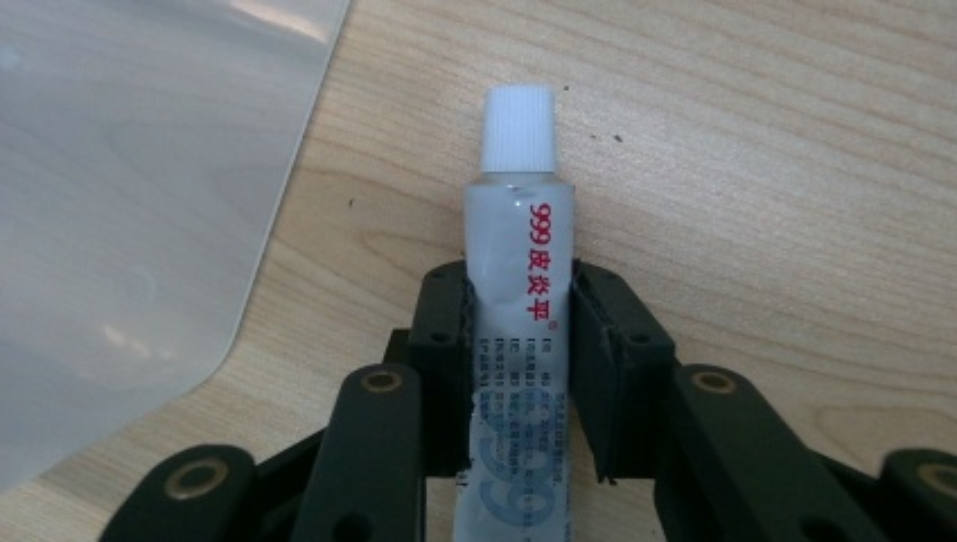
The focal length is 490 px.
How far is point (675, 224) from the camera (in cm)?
10.7
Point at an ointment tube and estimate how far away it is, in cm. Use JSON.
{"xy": [520, 328], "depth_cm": 8.5}
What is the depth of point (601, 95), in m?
0.106
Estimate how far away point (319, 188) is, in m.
0.114
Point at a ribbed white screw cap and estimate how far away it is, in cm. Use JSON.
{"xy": [520, 129], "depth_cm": 8.3}
